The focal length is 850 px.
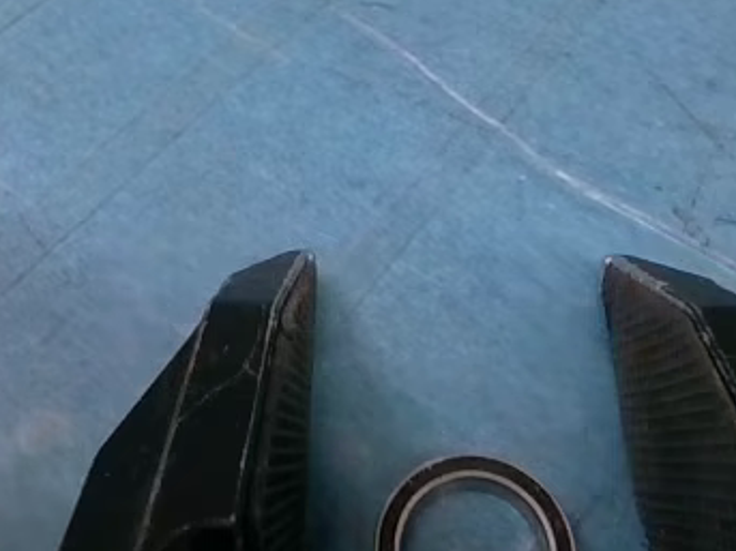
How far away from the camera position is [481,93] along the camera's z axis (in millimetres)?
132

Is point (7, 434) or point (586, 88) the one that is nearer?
point (7, 434)

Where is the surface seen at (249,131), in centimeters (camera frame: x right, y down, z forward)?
(-1.8, -2.2, 12.7)

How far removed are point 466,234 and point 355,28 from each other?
0.045 metres

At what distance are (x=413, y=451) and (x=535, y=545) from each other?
0.66 inches

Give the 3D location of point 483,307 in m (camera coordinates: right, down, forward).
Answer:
(0.015, 0.004, 0.111)

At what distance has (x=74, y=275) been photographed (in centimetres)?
11.3

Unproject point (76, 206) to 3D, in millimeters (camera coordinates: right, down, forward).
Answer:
(-41, -10, 119)

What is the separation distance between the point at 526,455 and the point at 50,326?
6.1 centimetres

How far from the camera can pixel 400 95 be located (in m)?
0.131

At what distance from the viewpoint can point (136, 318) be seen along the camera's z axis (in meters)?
0.109

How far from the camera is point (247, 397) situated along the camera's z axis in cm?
7.0

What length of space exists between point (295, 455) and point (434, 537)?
22 mm

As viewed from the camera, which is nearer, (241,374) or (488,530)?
(241,374)

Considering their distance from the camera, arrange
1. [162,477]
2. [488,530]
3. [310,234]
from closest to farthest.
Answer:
[162,477]
[488,530]
[310,234]

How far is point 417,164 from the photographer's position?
0.124 m

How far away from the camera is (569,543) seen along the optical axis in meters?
0.093

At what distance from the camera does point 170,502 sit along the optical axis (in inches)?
2.47

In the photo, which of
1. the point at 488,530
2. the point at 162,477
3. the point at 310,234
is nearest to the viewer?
the point at 162,477

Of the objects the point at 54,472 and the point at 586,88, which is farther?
the point at 586,88

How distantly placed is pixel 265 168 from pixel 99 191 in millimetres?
24

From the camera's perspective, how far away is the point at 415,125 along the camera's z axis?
12.8cm
